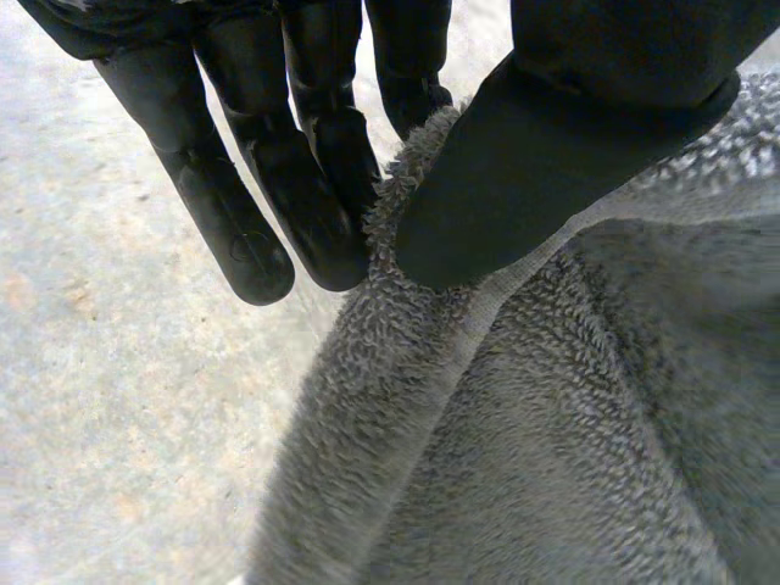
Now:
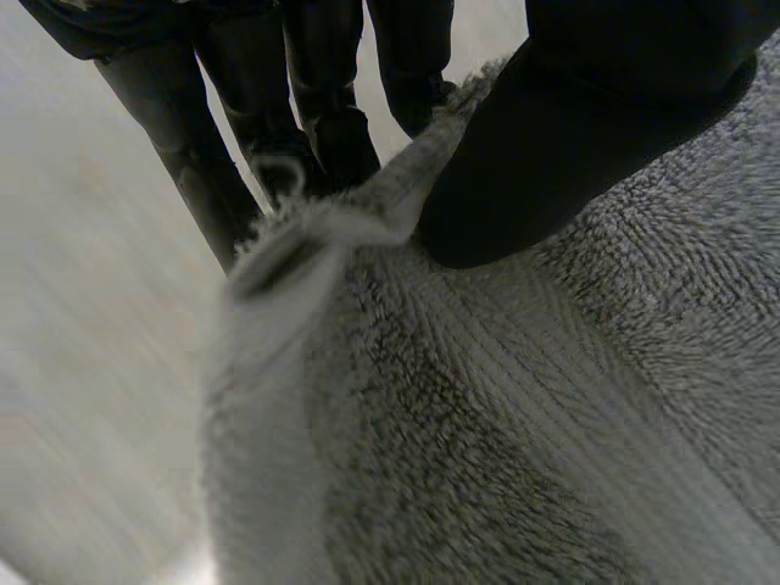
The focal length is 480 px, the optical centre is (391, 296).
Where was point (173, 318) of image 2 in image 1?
[123, 439]
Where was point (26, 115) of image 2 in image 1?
[38, 236]
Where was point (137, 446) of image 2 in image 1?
[49, 566]
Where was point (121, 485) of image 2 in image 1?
out of view
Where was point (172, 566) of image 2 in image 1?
out of view
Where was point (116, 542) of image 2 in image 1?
out of view
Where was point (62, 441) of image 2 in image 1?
out of view
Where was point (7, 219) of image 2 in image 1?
out of view
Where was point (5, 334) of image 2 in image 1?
out of view
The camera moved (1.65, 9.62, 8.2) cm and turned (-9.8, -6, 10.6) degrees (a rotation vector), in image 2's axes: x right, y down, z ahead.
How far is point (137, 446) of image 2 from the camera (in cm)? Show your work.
In image 1: (49, 566)
Lens distortion: small
Without the rotation = (49, 566) rotated by (9.8, 6, -10.6) degrees = (183, 500)
Shift in y = 500 − 446 = 54 px
Pixels from centre = 500 − 296 = 204 px
Depth = (focal length × move down − pixels from centre × move ahead) / shift = (480 × 9.62 − 204 × 8.2) / 54 = (4617.6 − 1672.8) / 54 = 2944.8 / 54 = 54.5 cm
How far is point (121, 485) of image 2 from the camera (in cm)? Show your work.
In image 1: out of view, so can't triangulate
Depth by eye ≈ 53.8 cm
